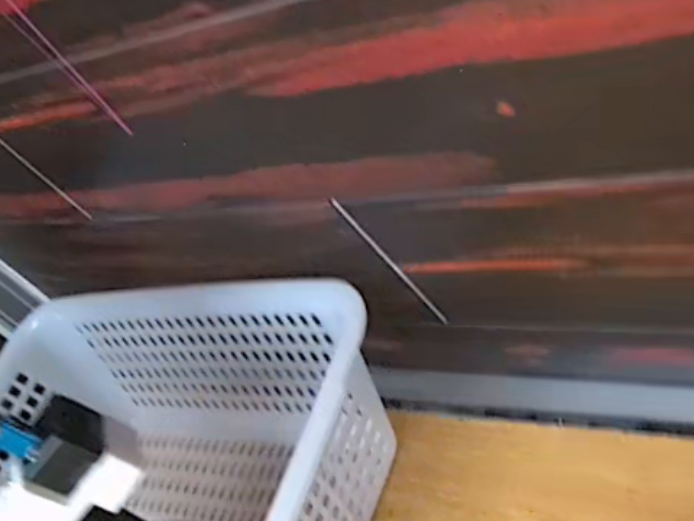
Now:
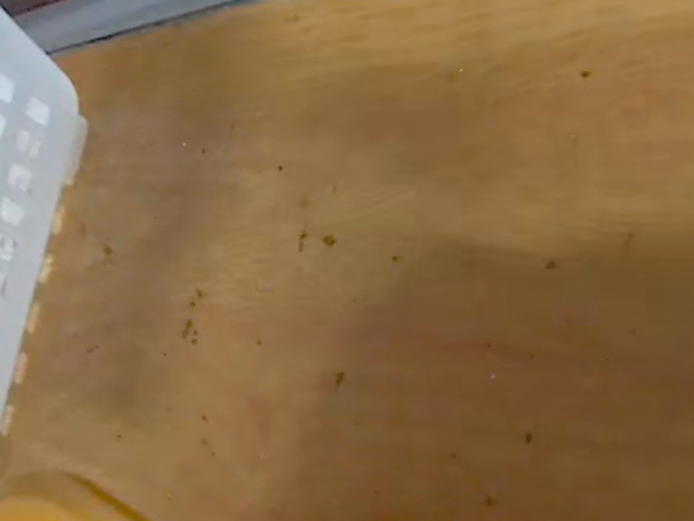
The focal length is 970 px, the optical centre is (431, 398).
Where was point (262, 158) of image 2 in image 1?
[519, 502]
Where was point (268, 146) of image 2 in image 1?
[523, 497]
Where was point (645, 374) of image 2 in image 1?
out of view
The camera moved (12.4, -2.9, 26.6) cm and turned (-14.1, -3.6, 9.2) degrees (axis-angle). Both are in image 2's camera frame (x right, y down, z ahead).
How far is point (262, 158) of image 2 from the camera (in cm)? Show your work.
Match in image 1: (519, 502)
Lens distortion: small, but non-square pixels can throw off triangulation
Depth by eye ≈ 25.7 cm
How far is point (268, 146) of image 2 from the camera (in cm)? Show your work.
Match in image 1: (523, 497)
Lens distortion: small, but non-square pixels can throw off triangulation
Depth by eye ≈ 25.5 cm
